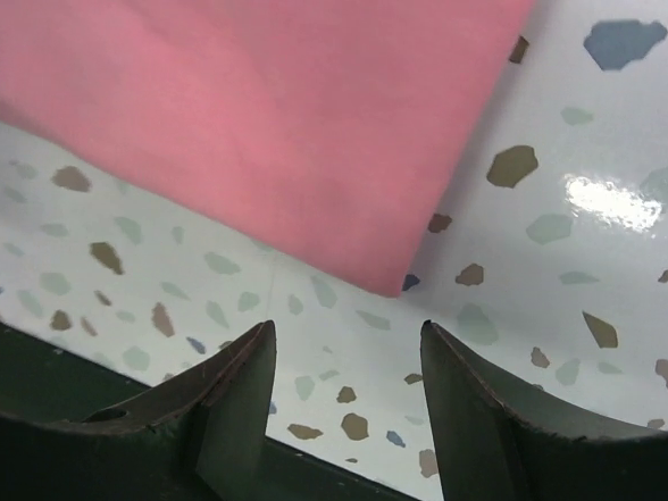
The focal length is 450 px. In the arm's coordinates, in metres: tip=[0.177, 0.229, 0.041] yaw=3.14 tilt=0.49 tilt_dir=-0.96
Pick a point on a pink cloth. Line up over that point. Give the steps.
Pink cloth: at (308, 124)
Spot straight below the gripper: (369, 293)
Error right in the picture ≈ -0.021 m
Error up in the picture ≈ 0.062 m
Picture right, in the arm's axes = (cos(yaw), sin(yaw)) = (cos(3.14), sin(3.14)) = (-1.000, 0.002)
Picture up, in the arm's axes = (-sin(yaw), cos(yaw)) = (-0.002, -1.000)
Move = error right · picture right + error up · picture up = -0.021 · (-1.000, 0.002) + 0.062 · (-0.002, -1.000) = (0.021, -0.062) m
Goal = tip + move = (0.177, 0.229) + (0.021, -0.062) = (0.198, 0.167) m
Length of the move = √(0.021² + (-0.062)²) = 0.065 m
Already lined up (within 0.02 m)? 0.065 ≥ 0.02, so no
